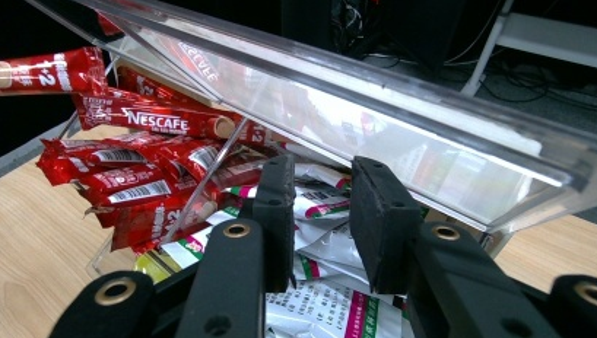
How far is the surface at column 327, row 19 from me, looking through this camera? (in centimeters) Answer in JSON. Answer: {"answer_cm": 144}
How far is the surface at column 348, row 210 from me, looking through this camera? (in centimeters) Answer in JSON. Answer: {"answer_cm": 15}
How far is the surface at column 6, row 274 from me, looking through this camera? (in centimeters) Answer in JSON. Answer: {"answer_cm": 38}
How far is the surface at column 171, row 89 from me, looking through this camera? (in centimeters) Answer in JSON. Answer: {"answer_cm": 23}
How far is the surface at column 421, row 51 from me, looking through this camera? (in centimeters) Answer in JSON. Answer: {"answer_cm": 162}
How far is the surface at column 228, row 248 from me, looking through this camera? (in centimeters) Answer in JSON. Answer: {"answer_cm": 6}
